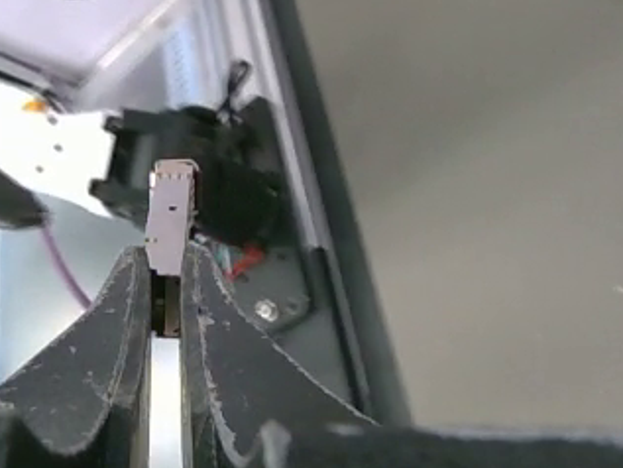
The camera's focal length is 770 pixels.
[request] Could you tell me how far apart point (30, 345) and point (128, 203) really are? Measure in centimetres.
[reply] It's about 39.0 centimetres.
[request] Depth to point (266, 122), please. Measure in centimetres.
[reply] That's 63.3 centimetres.
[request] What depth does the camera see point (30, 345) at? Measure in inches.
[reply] Roughly 32.2 inches.
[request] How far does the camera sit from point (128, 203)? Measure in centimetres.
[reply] The depth is 50.3 centimetres.
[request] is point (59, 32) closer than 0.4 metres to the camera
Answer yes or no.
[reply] no
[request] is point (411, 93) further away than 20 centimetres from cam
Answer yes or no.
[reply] yes
